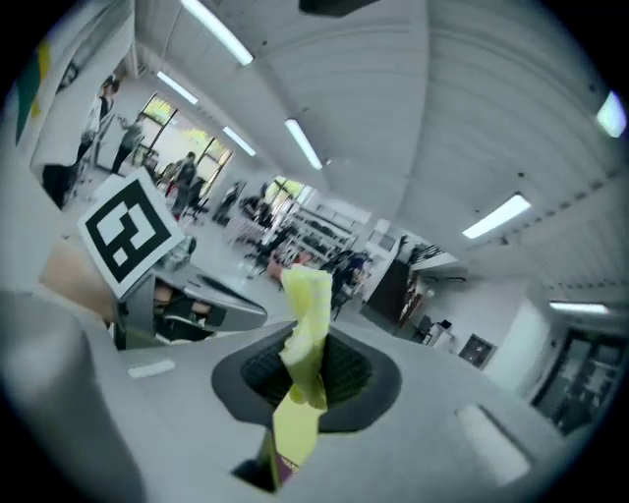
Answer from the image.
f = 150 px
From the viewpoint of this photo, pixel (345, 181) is 3.34m away.
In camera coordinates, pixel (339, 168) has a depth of 2.97m.
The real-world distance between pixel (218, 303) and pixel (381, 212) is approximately 3.81m.
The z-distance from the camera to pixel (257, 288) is 2.39m.
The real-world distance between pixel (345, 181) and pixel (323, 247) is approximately 1.68m.
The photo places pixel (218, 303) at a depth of 0.12m.
